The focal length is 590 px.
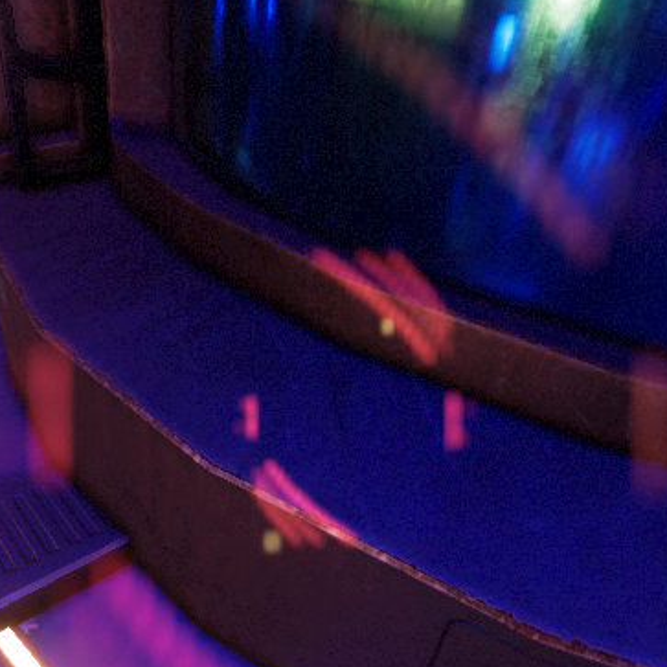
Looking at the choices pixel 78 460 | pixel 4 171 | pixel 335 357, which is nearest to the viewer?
pixel 335 357

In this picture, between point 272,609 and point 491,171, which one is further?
point 491,171

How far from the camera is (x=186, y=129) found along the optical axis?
2.62m

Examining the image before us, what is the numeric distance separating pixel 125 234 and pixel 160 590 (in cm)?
134

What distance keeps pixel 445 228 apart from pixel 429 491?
2.42ft

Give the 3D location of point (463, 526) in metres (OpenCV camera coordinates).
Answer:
(0.29, 0.44, 1.27)

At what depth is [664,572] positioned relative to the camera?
1204 mm

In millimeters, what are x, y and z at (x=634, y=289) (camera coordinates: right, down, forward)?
(753, -98, 1496)

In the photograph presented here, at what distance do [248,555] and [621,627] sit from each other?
0.87 meters

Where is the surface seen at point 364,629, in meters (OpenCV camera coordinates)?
(0.07, 0.71, 1.32)

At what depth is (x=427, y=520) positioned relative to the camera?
1.28 m

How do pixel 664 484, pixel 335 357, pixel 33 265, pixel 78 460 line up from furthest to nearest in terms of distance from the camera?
pixel 33 265, pixel 78 460, pixel 335 357, pixel 664 484

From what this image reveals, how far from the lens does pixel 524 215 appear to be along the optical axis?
1.56 m

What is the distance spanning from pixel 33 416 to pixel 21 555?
0.77 metres

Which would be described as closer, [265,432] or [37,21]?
[265,432]

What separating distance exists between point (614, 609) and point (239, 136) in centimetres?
181

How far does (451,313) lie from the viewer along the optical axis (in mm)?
1544

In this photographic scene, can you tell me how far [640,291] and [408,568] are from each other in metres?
0.90

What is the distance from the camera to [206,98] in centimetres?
232

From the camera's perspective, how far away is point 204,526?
1487 mm

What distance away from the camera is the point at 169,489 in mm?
1560

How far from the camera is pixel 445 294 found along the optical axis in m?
1.64

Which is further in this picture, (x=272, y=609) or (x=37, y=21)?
(x=37, y=21)
